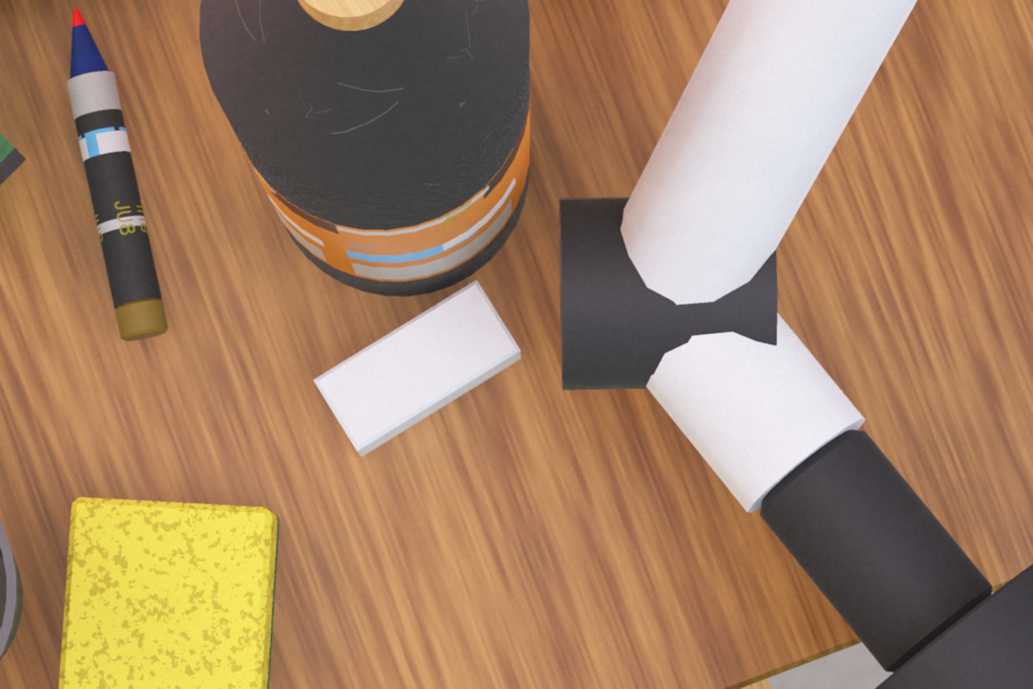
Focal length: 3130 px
How far are the marker @ (114, 189) and the block @ (418, 368) from each other? Tell me briefly.
Answer:
About 12.0 centimeters.
How far does the camera sit from the marker @ (114, 189)? Tell me briefly.
Answer:
It's roughly 104.5 centimeters from the lens.
How far is the point at (449, 323) located from the point at (668, 66)? Tell me briefly.
Answer:
That's roughly 12.1 centimeters.
Of the point at (794, 511) and the point at (370, 104), which one is farther from the camera? Tell me briefly.
Answer:
That would be the point at (794, 511).
Need depth of the block @ (418, 368) from the camera. Tell me briefly.
Answer:
The camera is 102.5 centimeters from the block @ (418, 368).
i need the depth for the point at (993, 12)
Tell me briefly.
Answer:
106.6 centimeters from the camera.
